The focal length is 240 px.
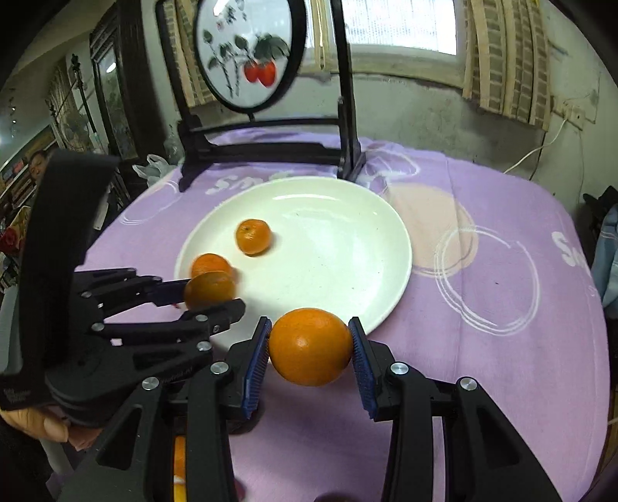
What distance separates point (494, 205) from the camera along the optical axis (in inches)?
10.84

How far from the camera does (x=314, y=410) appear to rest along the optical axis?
16.5 centimetres

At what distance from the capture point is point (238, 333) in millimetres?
203

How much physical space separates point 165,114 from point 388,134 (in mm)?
1360

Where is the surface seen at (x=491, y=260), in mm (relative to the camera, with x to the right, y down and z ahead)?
(213, -3, 221)

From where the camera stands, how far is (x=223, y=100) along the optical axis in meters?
0.350

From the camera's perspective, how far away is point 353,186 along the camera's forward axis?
29.7cm

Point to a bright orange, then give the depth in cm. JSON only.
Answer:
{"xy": [310, 346], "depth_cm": 9.0}

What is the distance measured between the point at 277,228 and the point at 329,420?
22.9 cm

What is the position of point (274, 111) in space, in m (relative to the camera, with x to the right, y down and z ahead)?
(-0.164, -0.698, 0.929)

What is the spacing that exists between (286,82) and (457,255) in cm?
30.4

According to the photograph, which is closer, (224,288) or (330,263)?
(224,288)

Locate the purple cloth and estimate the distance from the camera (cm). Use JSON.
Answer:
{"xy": [502, 348], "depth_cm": 15.9}

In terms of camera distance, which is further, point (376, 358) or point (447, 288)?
point (447, 288)

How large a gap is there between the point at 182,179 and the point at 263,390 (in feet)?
1.471

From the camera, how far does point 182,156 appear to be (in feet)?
4.009

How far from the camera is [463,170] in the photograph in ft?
1.114

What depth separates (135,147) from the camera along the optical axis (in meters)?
1.088

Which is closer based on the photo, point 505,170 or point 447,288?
point 447,288

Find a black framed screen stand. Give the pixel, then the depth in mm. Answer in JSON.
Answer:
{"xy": [270, 143], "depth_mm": 380}
